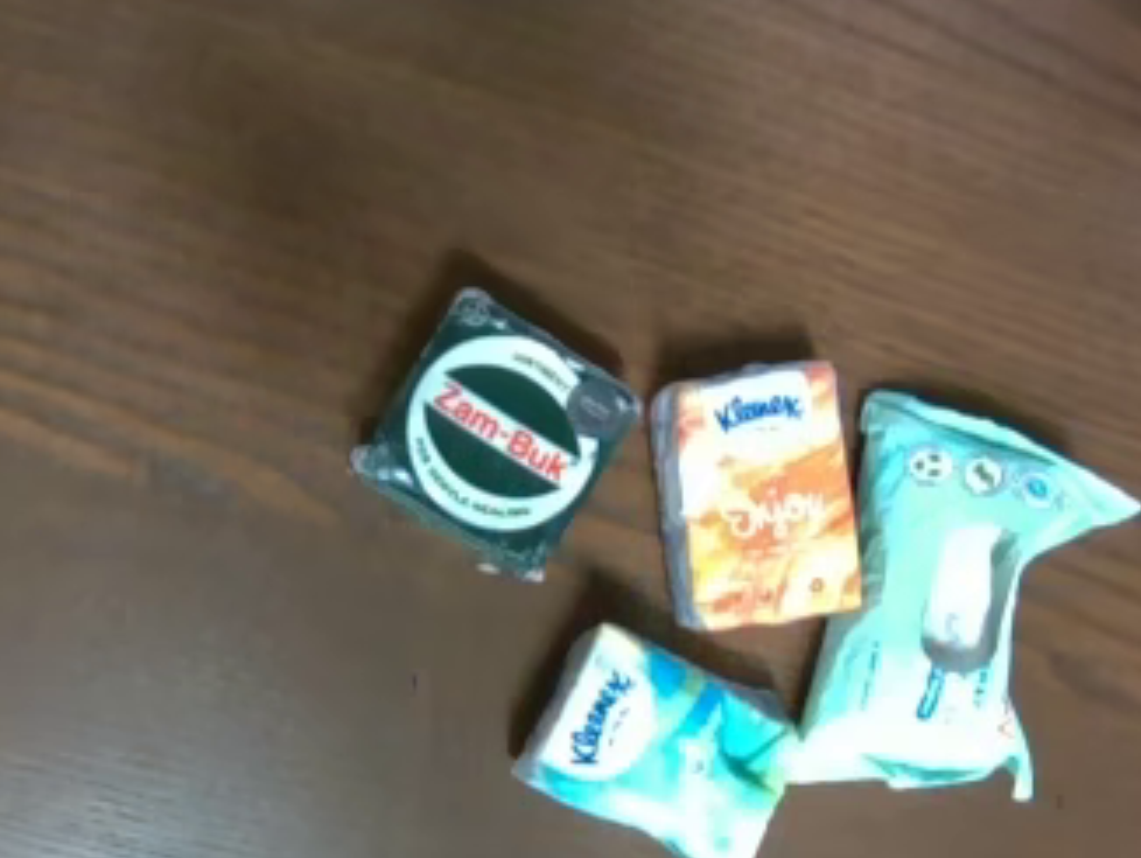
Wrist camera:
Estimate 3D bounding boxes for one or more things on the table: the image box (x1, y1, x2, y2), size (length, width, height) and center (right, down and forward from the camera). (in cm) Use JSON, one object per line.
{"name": "light teal wipes pack", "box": [788, 392, 1141, 802], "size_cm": [11.7, 7.8, 4.0], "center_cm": [11.1, 5.8, 36.1]}

